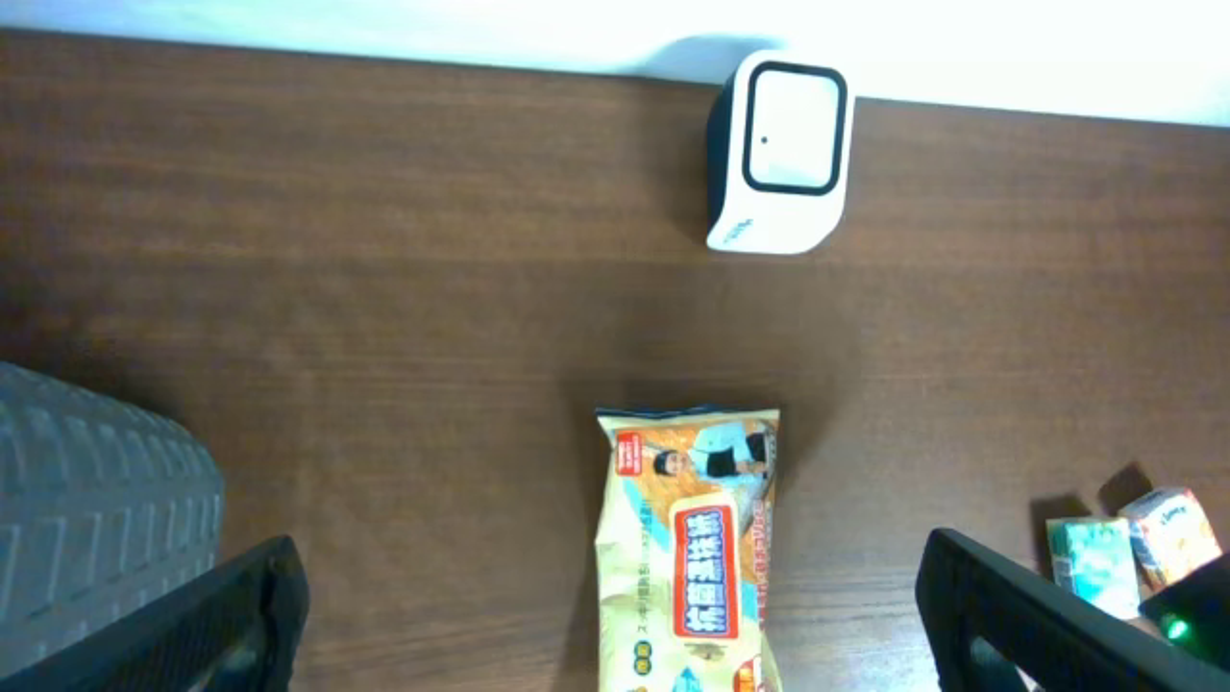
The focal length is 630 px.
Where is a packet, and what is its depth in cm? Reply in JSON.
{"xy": [685, 525], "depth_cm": 41.5}
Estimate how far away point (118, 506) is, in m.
0.237
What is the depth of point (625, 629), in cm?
40.7
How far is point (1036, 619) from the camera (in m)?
0.070
